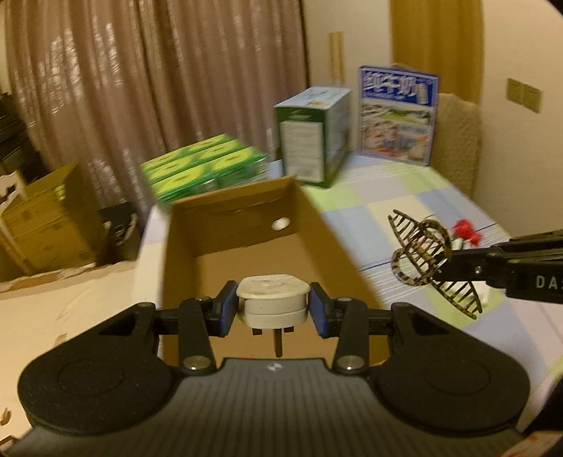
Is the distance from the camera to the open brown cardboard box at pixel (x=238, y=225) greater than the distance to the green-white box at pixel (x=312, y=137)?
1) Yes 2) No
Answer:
2
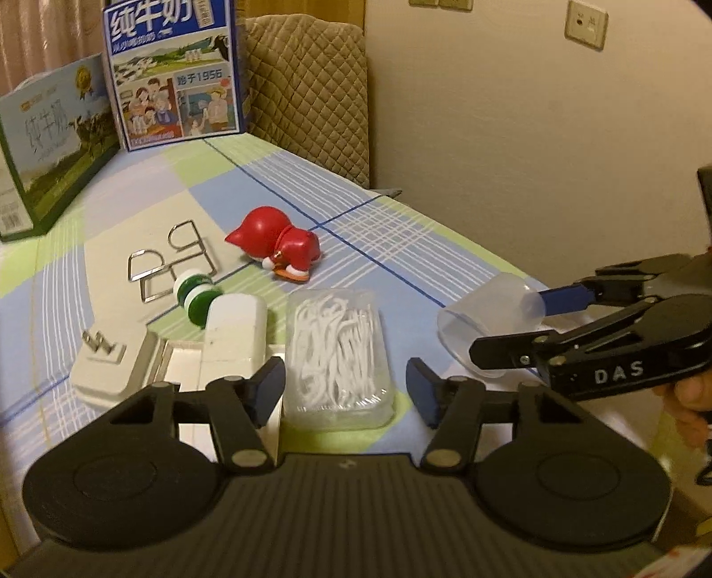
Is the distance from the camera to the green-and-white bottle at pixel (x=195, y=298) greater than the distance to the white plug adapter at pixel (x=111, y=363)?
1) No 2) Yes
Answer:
2
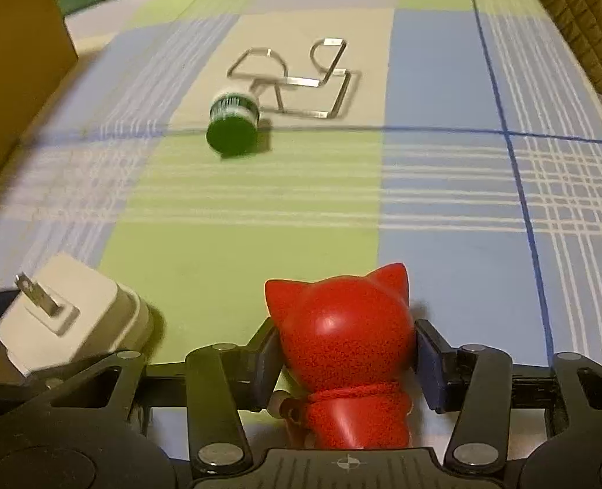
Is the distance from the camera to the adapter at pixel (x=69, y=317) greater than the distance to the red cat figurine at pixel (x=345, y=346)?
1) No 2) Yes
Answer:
2
